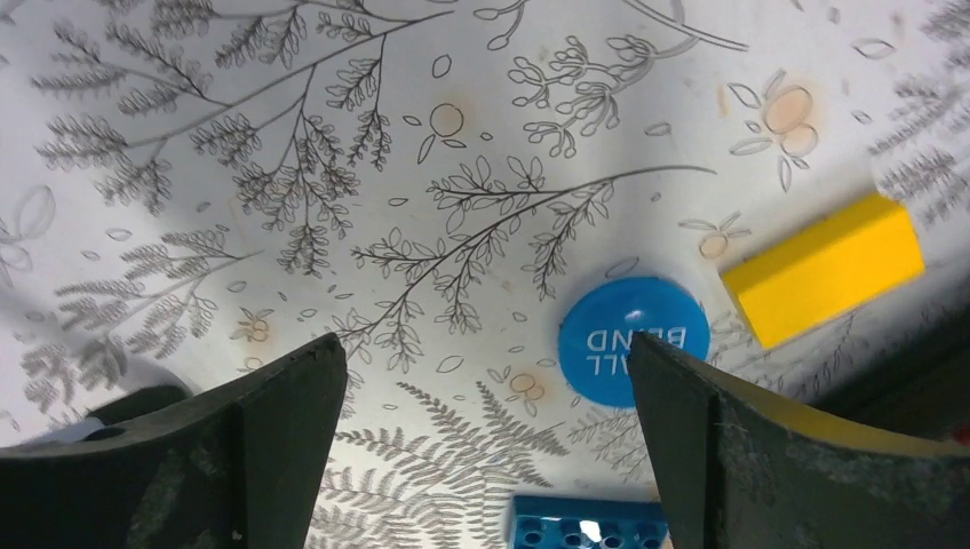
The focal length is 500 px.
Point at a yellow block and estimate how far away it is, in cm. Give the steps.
Pixel: (850, 257)
Edges: (806, 229), (847, 311)
Size in pixels = √((847 − 806)² + (311 − 229)²) = 92 px
Physical size ≈ 2.8 cm
Depth = focal length × physical size ÷ size in pixels = 500 × 2.8 ÷ 92 = 15.2 cm
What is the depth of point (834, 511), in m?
0.060
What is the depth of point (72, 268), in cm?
15.5
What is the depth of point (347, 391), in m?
0.178
